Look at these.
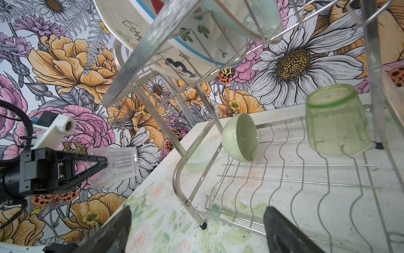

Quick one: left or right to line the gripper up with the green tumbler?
Right.
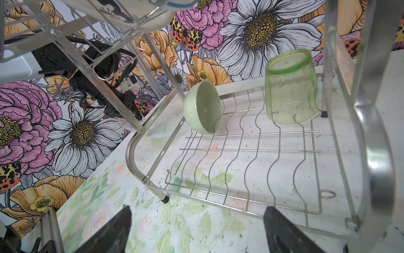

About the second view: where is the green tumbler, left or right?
Right.
